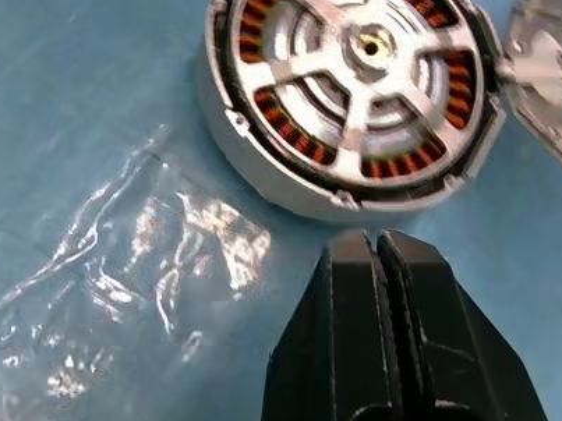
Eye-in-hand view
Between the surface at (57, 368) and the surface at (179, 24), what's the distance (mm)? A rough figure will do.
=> 107
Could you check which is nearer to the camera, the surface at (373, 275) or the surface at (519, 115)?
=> surface at (373, 275)
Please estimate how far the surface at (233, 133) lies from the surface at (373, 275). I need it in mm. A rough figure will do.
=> 75
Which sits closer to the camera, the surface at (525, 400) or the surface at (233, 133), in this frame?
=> surface at (525, 400)
